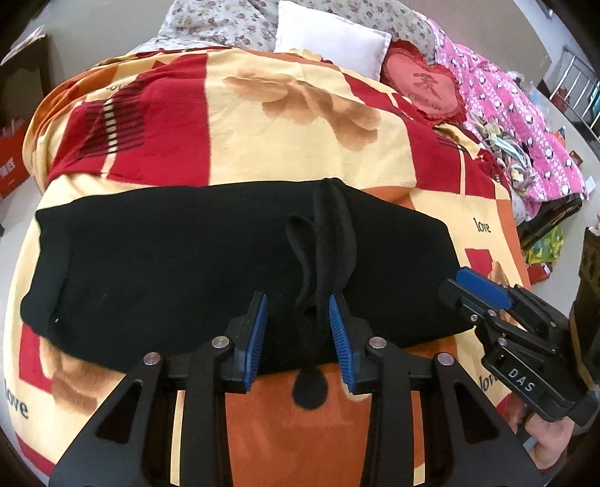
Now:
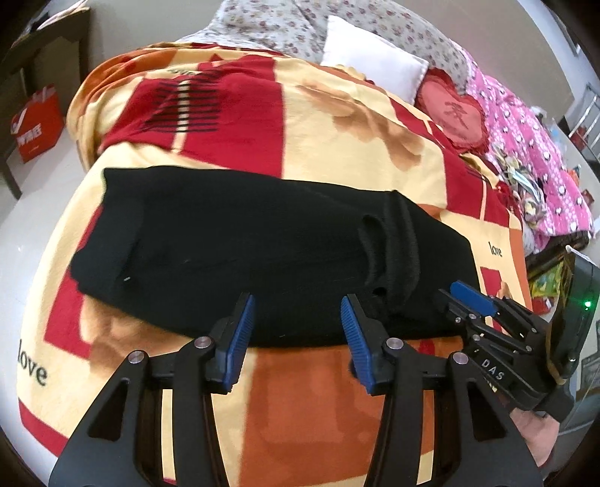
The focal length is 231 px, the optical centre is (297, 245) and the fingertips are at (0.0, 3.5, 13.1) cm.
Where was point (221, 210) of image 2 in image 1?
[134, 236]
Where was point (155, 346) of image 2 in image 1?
[97, 379]
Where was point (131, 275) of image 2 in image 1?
[59, 316]
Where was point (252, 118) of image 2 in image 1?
[176, 124]
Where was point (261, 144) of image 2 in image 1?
[187, 150]
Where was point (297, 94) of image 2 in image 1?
[221, 87]
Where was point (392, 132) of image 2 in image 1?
[337, 109]
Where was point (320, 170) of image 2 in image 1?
[252, 167]
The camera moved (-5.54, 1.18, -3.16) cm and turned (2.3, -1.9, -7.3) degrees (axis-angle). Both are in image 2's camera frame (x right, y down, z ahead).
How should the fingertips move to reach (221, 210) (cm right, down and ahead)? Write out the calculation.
Match in image 1: (134, 236)
Lens distortion: too large to triangulate
Depth ≈ 17.6 cm
Right of the camera ≈ -6.1 cm
Down from the camera ≈ -2.8 cm
From the fingertips = (right, down, depth) − fingertips = (-6.1, -2.8, 17.6) − (0.0, 3.5, 13.1) = (-6.1, -6.3, 4.5) cm
Is that point where the fingertips would close? no
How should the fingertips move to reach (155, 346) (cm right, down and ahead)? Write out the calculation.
Match in image 1: (97, 379)
Lens distortion: too large to triangulate
Depth ≈ 13.1 cm
Right of the camera ≈ -10.1 cm
Down from the camera ≈ 7.2 cm
From the fingertips = (right, down, depth) − fingertips = (-10.1, 7.2, 13.1) − (0.0, 3.5, 13.1) = (-10.1, 3.7, 0.0) cm
Is that point where the fingertips would close? no
